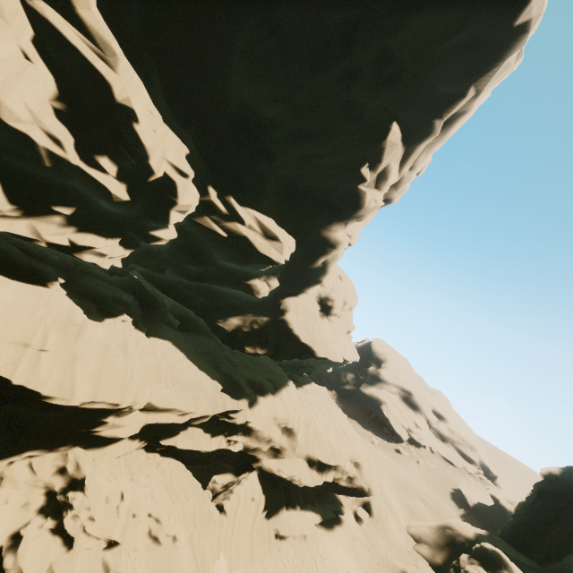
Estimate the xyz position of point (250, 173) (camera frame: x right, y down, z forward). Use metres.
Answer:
(-2.12, -6.61, 16.72)

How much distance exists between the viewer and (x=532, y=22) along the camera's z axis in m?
16.3

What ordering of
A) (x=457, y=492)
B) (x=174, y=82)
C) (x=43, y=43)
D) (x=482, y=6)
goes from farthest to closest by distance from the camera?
(x=457, y=492) → (x=482, y=6) → (x=174, y=82) → (x=43, y=43)

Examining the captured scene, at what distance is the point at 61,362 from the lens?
399 inches

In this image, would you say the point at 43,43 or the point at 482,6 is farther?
the point at 482,6

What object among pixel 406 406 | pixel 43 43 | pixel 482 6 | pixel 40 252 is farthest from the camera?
pixel 406 406

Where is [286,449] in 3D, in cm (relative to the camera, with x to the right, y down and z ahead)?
(-4, 1307, 2292)

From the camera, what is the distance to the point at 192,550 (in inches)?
454

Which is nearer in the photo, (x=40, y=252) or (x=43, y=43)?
(x=43, y=43)

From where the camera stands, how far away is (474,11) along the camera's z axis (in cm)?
1483

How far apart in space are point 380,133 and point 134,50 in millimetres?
13968

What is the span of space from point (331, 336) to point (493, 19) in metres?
23.4

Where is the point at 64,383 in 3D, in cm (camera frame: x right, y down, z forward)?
(-753, 329, 970)

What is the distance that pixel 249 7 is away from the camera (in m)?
12.9

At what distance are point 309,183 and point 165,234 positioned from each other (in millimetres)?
10891

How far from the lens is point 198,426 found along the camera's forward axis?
1841cm

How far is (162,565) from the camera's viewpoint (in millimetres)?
10508

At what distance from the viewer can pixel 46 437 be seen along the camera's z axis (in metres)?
11.4

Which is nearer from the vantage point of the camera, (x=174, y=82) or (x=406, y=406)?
(x=174, y=82)

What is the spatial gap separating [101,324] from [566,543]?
3309 centimetres

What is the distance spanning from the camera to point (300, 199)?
19.9m

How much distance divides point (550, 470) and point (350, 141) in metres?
32.0

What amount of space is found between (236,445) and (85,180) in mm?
18652
